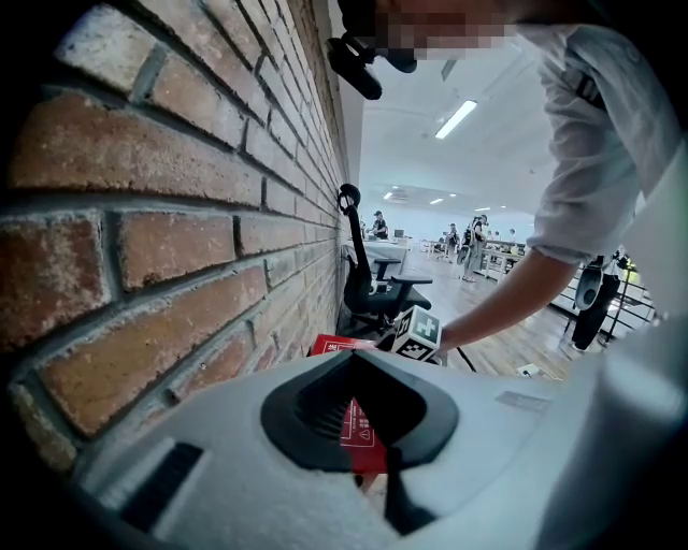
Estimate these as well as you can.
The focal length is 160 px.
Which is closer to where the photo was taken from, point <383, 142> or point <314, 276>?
point <314, 276>
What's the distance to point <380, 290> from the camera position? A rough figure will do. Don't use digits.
one hundred twenty-six centimetres
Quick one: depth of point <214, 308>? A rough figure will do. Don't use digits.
thirteen centimetres
